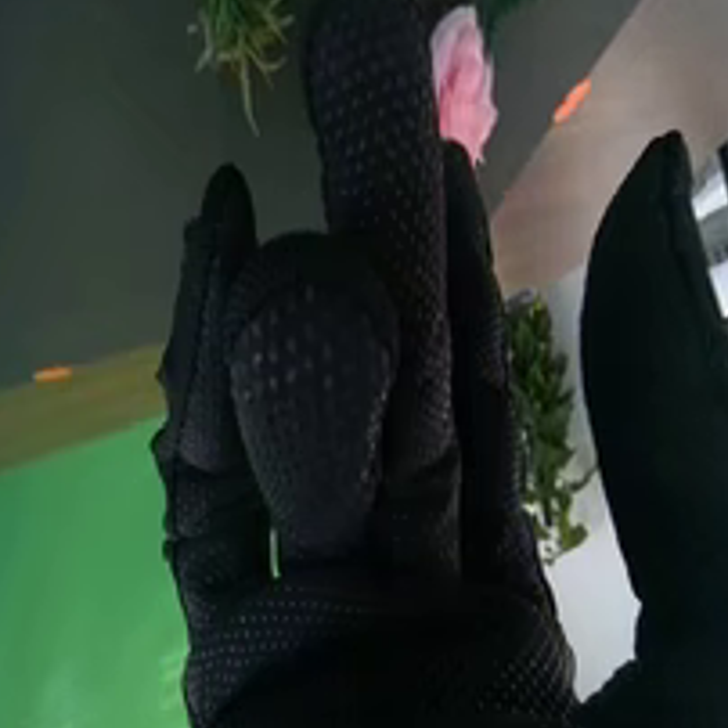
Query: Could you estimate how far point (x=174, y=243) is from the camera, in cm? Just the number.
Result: 20.4
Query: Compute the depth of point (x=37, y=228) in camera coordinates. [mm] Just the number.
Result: 165
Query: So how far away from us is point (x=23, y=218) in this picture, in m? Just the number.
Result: 0.159
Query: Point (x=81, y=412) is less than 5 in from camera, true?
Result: No.
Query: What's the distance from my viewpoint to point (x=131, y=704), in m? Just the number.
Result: 1.057
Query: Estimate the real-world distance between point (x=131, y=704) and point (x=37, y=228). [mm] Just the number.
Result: 1142
